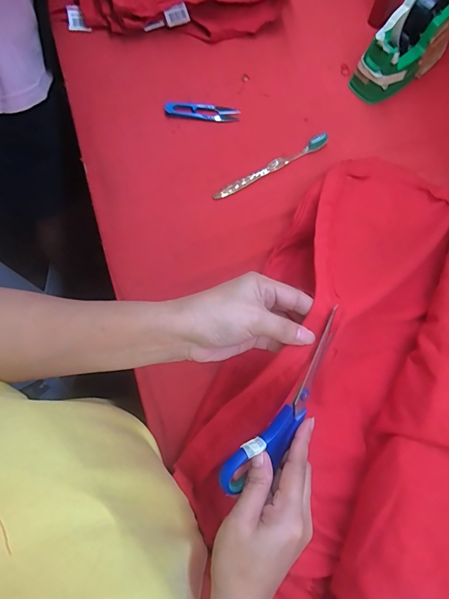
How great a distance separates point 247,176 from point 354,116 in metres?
0.196

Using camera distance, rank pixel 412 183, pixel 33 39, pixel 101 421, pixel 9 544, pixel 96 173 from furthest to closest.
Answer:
pixel 33 39, pixel 96 173, pixel 412 183, pixel 101 421, pixel 9 544

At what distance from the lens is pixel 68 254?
86.1 cm

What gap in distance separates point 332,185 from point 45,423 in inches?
15.08

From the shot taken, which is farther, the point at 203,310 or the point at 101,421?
the point at 101,421

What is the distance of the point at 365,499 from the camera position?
0.335 metres

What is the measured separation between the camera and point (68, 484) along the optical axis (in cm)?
21.6

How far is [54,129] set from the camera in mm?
620

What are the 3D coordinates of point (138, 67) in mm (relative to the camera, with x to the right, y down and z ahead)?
(-125, -344, 537)

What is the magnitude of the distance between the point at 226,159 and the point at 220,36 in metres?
0.209

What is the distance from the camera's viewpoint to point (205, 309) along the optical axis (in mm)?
262

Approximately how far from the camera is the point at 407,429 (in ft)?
1.072

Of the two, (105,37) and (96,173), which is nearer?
(96,173)

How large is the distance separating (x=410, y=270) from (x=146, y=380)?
32.1cm

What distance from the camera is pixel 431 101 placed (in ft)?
1.649

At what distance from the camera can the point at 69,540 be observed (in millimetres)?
195

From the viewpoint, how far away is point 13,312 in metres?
0.287

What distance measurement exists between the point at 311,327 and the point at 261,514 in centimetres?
14.9

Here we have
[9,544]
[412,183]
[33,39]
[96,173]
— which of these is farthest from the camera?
[33,39]

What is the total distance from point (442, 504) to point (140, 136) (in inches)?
22.04

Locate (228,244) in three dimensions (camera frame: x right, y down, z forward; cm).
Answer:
(0.8, -7.2, 45.6)

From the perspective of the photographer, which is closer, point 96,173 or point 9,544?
point 9,544

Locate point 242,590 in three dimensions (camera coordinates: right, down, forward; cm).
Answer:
(1.4, 20.1, 23.2)
